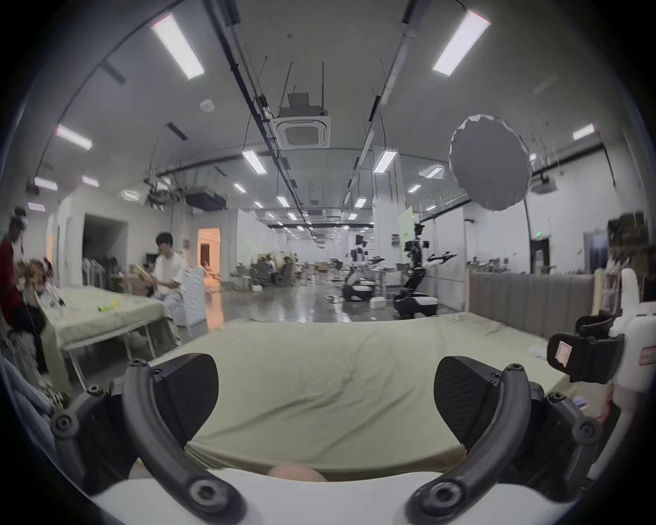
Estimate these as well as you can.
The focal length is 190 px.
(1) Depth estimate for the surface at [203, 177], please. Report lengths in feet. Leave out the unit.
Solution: 22.0
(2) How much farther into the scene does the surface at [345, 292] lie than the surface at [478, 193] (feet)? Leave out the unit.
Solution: 10.2
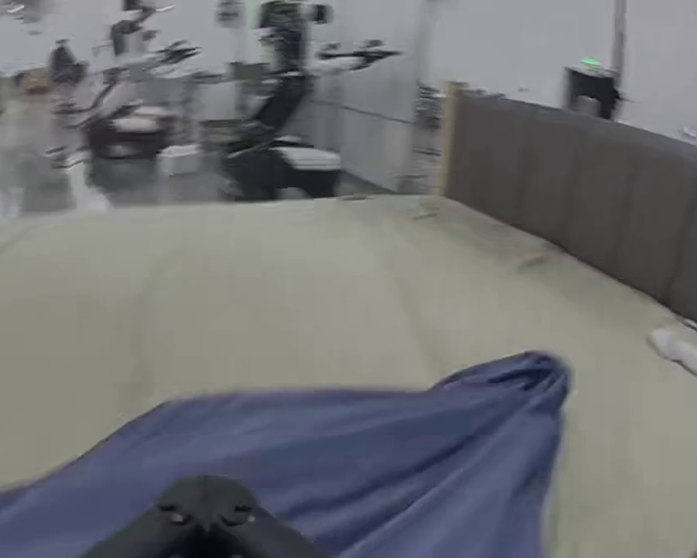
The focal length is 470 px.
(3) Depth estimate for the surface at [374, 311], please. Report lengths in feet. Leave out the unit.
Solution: 2.5
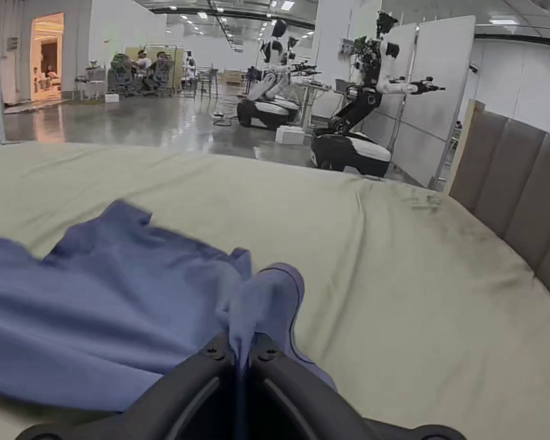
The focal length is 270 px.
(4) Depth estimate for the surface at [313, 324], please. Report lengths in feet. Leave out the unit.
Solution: 1.0
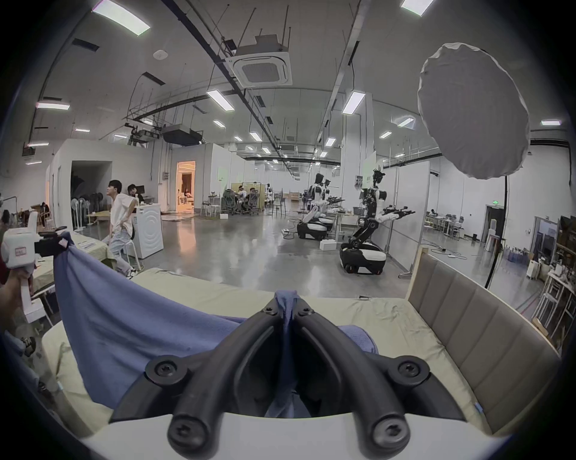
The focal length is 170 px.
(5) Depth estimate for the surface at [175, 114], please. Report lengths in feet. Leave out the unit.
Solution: 17.9
